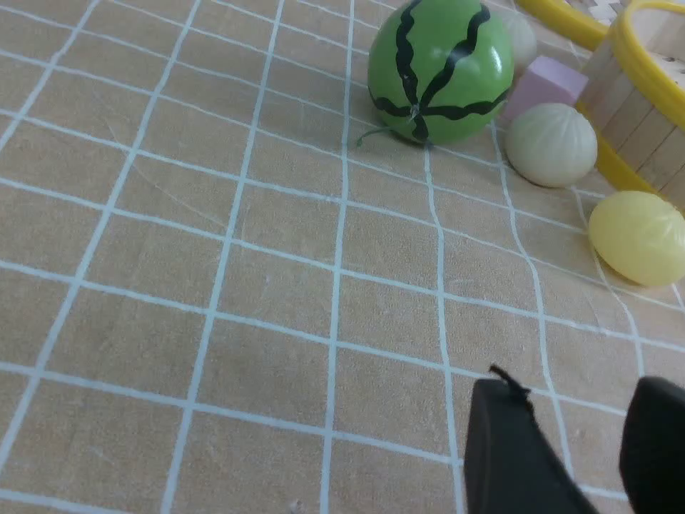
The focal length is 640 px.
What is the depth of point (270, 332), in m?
0.240
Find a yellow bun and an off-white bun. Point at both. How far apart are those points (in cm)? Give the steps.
Yellow bun: pixel (641, 238), depth ~ 32.2 cm
Off-white bun: pixel (551, 144), depth ~ 36.2 cm
Gap in the image plane ~ 6.2 cm
Depth gap = 36.2 - 32.2 = 4.0 cm
Total distance = sqrt(gap in the image plane**2 + depth gap**2) = sqrt(6.2**2 + 4.0**2) = 7.4 cm
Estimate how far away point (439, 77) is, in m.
0.314
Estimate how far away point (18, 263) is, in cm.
22.5
